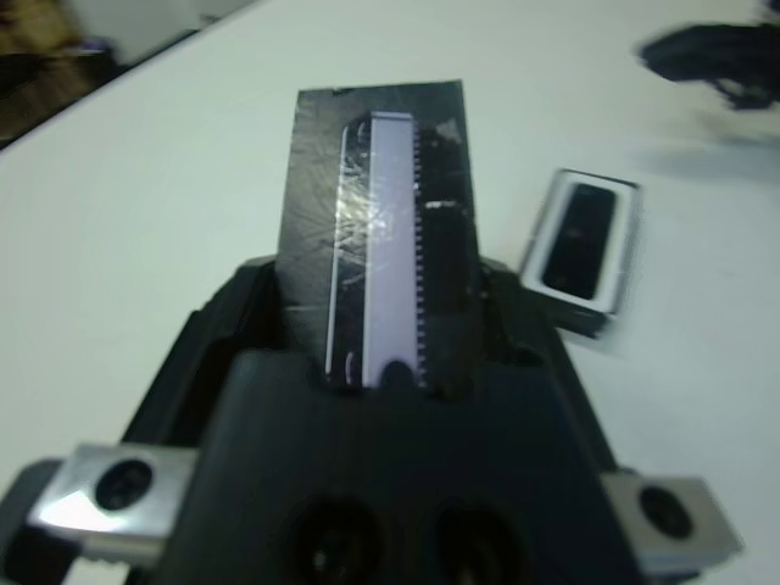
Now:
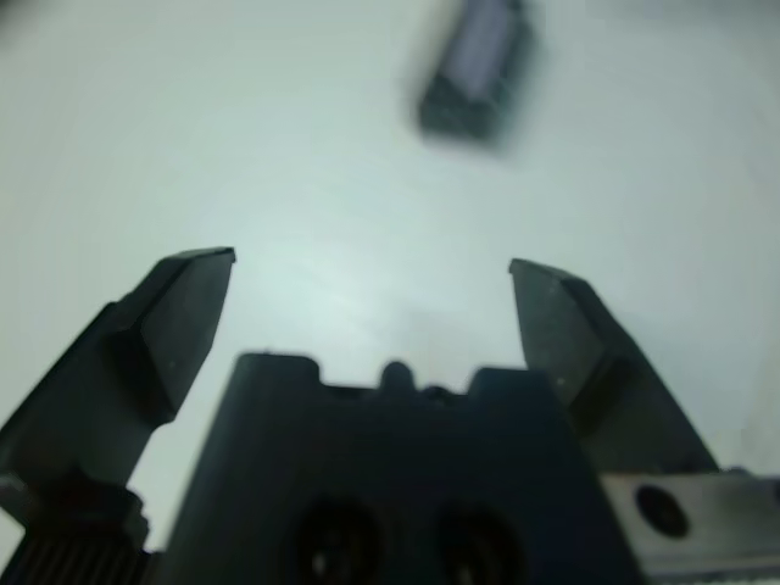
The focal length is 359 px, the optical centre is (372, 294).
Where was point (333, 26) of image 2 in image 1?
hidden
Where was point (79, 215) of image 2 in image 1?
[138, 359]
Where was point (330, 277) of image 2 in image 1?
hidden
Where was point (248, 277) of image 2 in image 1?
hidden
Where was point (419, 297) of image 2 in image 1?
hidden
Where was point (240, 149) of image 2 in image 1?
hidden
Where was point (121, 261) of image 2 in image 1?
hidden
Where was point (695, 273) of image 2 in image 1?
out of view
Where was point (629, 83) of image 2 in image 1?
[749, 296]
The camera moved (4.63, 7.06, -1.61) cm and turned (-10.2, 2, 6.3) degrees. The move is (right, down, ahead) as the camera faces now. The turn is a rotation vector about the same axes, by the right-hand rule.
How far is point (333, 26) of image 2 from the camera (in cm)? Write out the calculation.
Same point in image 1: hidden, so can't triangulate
Estimated depth: about 27.0 cm
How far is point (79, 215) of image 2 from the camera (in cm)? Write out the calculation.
Same point in image 1: (138, 359)
Lens distortion: small
Without the rotation = (138, 359) rotated by (10.2, -2, -6.3) degrees = (130, 321)
Disparity in y = 321 - 215 = 106 px
Pixels from centre = 321 - 294 = 27 px
Depth = (focal length * move down - pixels from centre * move ahead) / disparity = (359 * 7.06 - 27 * (-1.61)) / 106 = (2534.54 - (-43.47)) / 106 = 2578.01 / 106 = 24.3 cm
